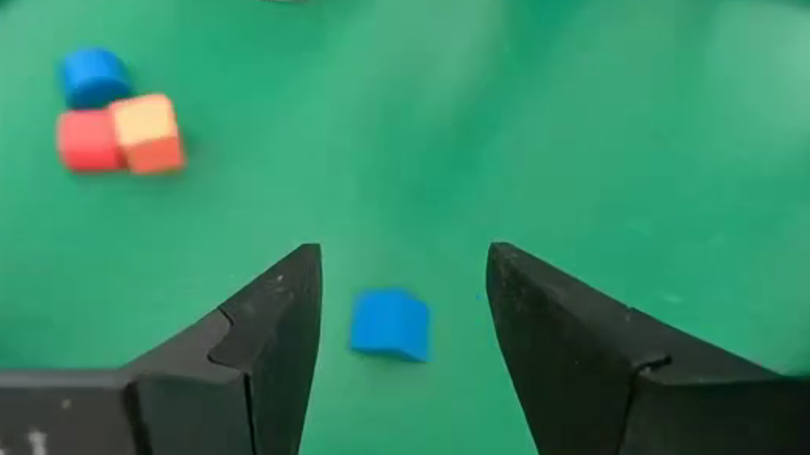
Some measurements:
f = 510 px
<question>Going from the top of the image toward the bottom, which do you get to later: the small blue block at (391,312) or the red block at (87,132)?</question>
<answer>The small blue block.</answer>
<question>If the camera swivels sideways, in which direction, right or left, is the red block at (87,132) lost before it is ever centred?</question>
<answer>Right.</answer>
<question>If the salmon block at (150,137) were turned to face the small blue block at (391,312), would it be facing to the left or right in the photo?</question>
<answer>Right.</answer>
<question>If a card slides sideways across the lens and the small blue block at (391,312) is still visible after the salmon block at (150,137) is hidden, which side did the card come from, right or left?</question>
<answer>Left.</answer>
